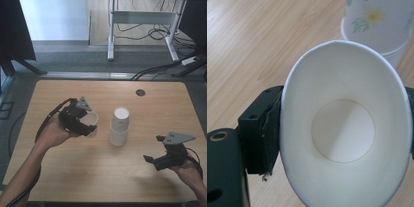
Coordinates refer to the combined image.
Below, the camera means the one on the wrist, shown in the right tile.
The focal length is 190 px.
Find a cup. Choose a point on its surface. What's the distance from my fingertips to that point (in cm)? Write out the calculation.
Where the fingertips would meet: at (346, 105), depth ~ 11.2 cm
Cup: at (345, 128), depth ~ 12.7 cm
Ahead = object depth - fingertip depth = 12.7 - 11.2 = 1.5 cm
Right of the fingertips ~ 0.1 cm
Down from the fingertips ~ 1.6 cm
Distance = sqrt(ahead**2 + right**2 + down**2) = sqrt(1.5**2 + 0.1**2 + 1.6**2) = 2.2 cm
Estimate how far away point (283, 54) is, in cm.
31.5
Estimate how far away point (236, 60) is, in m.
0.320
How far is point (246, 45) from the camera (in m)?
0.329
